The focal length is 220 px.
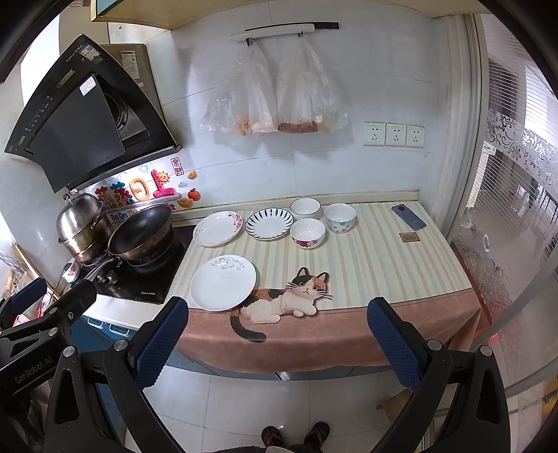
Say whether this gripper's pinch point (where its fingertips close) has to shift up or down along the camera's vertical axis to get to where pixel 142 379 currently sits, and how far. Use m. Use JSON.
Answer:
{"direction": "down", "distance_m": 0.021}

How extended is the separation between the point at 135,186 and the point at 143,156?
280 mm

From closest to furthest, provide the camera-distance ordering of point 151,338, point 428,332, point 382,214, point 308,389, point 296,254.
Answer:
point 151,338 < point 428,332 < point 296,254 < point 382,214 < point 308,389

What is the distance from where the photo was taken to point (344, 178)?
31.14 inches

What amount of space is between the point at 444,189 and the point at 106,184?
1534mm

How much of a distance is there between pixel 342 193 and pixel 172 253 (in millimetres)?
717

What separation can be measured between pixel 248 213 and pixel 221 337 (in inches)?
20.98

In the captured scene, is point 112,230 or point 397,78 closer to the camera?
point 397,78

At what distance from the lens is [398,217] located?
738mm

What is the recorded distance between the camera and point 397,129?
2.052ft

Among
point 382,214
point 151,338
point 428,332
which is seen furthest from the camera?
point 382,214

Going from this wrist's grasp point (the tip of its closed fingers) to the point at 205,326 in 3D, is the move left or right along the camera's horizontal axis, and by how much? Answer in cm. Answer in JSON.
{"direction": "left", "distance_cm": 19.5}

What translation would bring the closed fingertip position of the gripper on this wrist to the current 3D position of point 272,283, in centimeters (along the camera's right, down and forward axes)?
(-1.3, 10.1, 48.6)

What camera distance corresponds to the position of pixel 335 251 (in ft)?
2.201

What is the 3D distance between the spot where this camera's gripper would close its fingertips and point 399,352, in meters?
0.078

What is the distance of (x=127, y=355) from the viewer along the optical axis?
62 mm

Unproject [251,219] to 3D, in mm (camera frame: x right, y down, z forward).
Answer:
(-98, -68, 840)

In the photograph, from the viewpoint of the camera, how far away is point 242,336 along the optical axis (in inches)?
19.62

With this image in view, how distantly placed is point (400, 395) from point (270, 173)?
119.9 cm

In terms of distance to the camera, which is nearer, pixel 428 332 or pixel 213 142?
pixel 428 332

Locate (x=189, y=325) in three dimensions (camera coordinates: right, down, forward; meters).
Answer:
(-0.244, 0.251, 0.532)

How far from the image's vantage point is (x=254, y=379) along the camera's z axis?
101.4cm

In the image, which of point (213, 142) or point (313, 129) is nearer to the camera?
point (313, 129)

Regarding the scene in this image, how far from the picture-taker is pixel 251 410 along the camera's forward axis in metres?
0.889

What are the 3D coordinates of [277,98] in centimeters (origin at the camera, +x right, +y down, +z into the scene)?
(0.3, -40.8, 54.7)

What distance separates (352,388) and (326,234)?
2.883ft

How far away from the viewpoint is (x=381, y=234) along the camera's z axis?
69.2 centimetres
